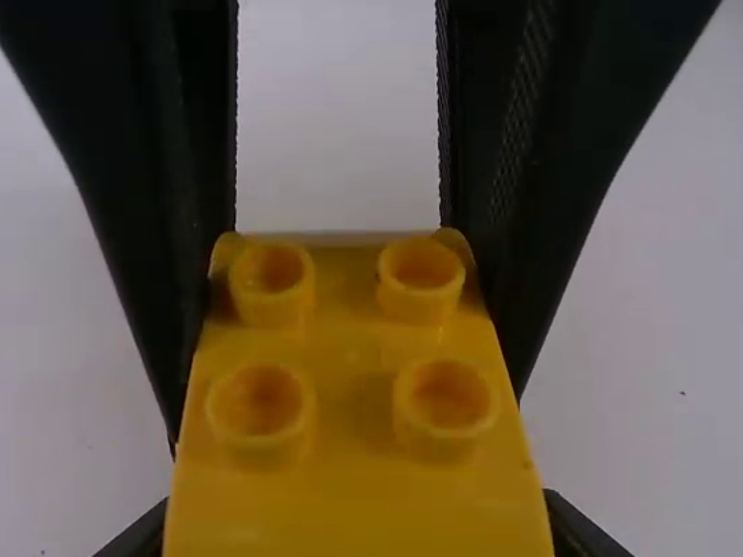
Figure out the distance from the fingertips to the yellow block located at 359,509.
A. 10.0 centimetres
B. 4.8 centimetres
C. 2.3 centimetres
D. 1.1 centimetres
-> B.
